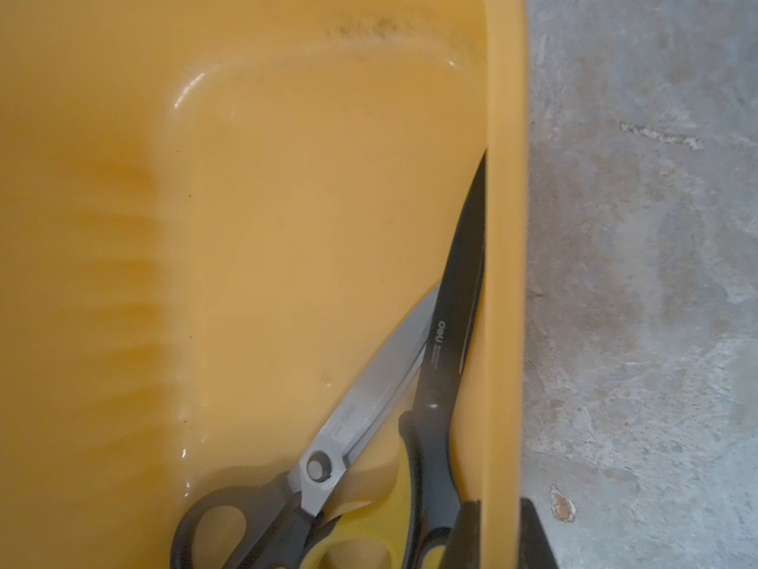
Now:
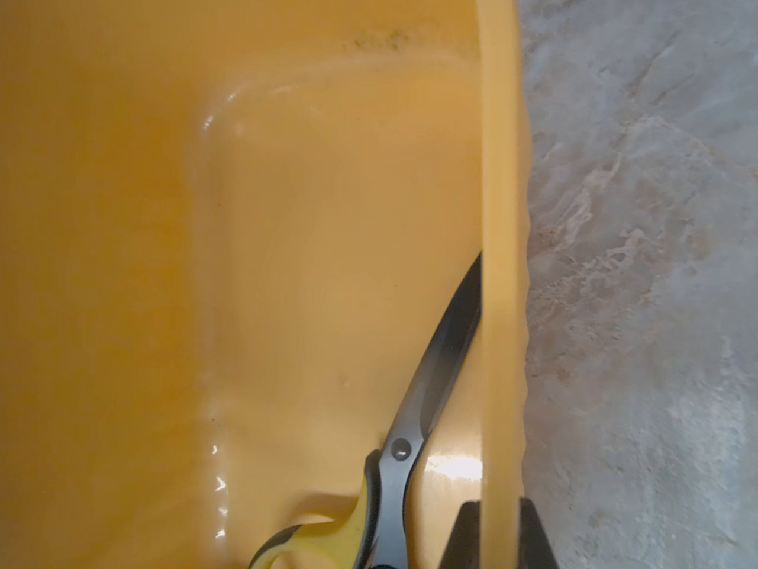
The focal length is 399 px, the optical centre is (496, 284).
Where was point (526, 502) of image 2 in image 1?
on the gripper
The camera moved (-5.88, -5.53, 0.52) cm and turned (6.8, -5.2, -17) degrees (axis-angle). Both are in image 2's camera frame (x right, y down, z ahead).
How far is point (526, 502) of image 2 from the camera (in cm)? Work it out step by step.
In image 1: it moves with the camera, so can't triangulate
Depth by eye ≈ 9.0 cm
